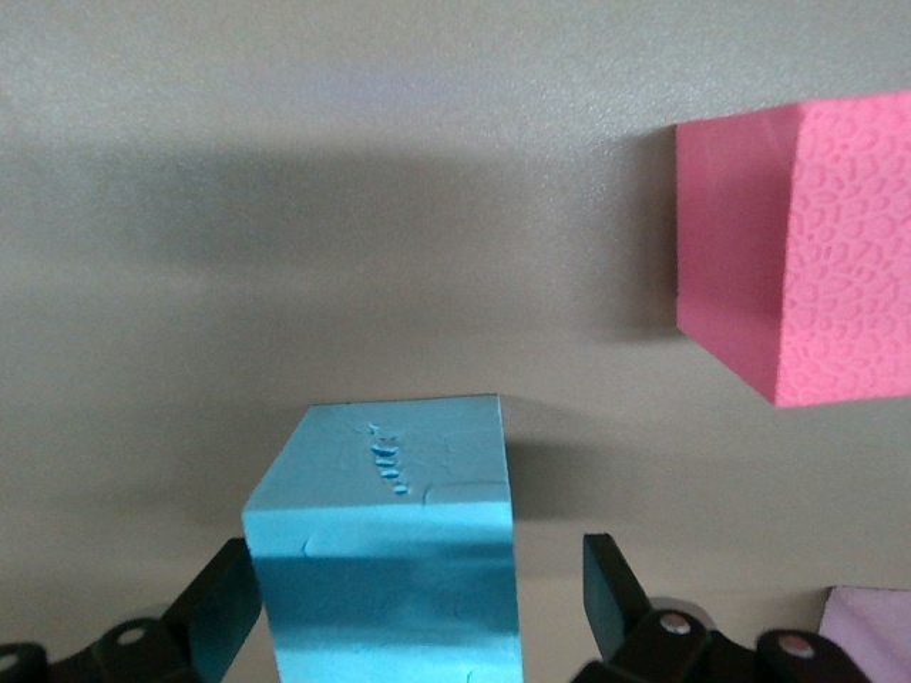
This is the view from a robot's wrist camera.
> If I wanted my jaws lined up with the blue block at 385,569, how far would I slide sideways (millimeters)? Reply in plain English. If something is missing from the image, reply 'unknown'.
The lateral move that lines the hand up with the blue block at 385,569 is 6 mm to the left.
